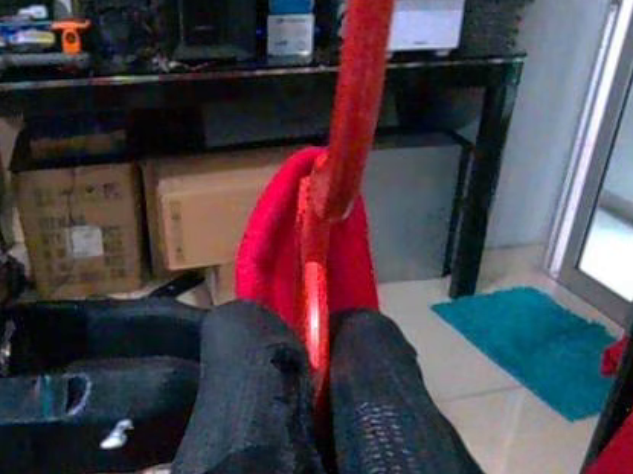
Give me the depth of the point at (267, 368). Round it. -> I'd estimate 3 inches.
Out of the point at (252, 404) and the point at (549, 276), which one is the farther away? -> The point at (549, 276), by depth.
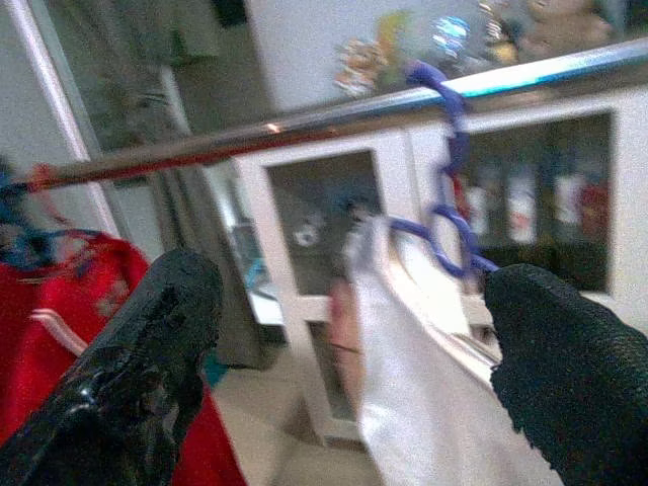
Give me the depth of the point at (517, 328). Round it. -> I'd estimate 4 inches.
Out of the point at (412, 188) and the point at (587, 421), which one is the farther away? -> The point at (412, 188), by depth.
